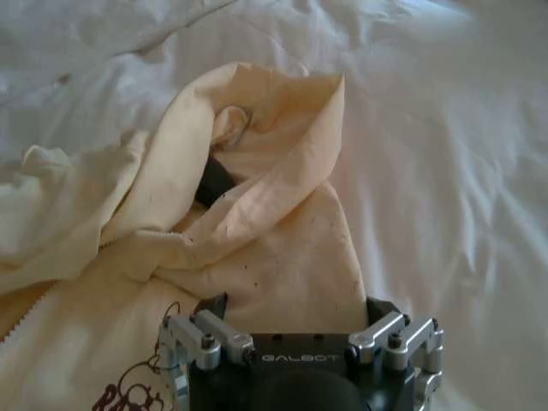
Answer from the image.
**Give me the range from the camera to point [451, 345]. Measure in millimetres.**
208 mm.

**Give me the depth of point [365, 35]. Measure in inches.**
19.7 in.

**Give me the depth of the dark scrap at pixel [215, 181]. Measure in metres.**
0.294 m.

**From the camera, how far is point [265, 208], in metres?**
0.235 m.

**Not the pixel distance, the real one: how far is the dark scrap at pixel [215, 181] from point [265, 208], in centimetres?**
8.4 cm.

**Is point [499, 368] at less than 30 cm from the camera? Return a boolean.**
True

